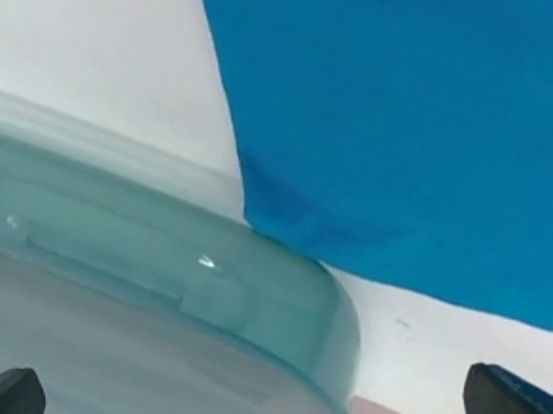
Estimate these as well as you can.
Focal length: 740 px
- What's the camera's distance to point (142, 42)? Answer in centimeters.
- 29 centimeters.
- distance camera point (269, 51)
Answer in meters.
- 0.26 meters.
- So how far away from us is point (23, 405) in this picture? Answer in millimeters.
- 135 millimeters.
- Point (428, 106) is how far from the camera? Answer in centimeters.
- 25 centimeters.
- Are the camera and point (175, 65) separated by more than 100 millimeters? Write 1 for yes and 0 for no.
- 1
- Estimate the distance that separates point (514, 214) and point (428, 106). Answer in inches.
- 2 inches.
